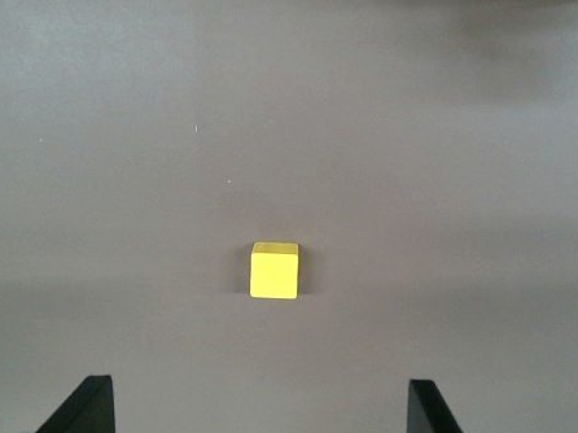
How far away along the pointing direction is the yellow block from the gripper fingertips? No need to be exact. approximately 0.36 meters
